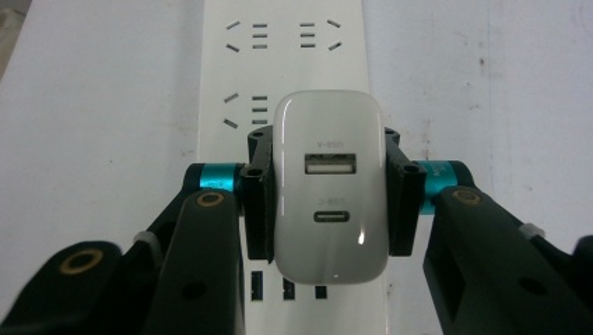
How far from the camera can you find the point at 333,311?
13.0 centimetres

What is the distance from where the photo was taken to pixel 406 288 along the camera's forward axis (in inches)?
6.34

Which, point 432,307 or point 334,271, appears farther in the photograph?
point 432,307

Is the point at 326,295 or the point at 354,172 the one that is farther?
the point at 326,295

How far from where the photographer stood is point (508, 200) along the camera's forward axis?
17.2 cm

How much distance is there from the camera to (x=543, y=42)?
194 millimetres

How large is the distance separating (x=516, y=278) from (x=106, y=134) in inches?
7.83

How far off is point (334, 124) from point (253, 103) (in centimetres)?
6.4

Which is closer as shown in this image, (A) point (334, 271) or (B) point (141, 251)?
(B) point (141, 251)

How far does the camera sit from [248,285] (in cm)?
13.2

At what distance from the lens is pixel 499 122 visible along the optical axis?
0.182 meters

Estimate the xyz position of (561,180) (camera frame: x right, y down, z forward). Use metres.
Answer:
(0.154, 0.008, 0.175)

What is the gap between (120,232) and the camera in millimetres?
166

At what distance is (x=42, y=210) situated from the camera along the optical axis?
6.60 inches

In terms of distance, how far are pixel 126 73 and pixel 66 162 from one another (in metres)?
0.063

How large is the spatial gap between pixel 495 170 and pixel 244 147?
0.145 m

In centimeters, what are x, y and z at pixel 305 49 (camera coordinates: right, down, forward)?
(0.5, -6.2, 15.8)

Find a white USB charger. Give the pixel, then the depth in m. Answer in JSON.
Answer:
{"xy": [329, 184], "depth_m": 0.095}

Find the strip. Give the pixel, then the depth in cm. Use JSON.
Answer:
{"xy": [283, 48], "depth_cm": 15.7}
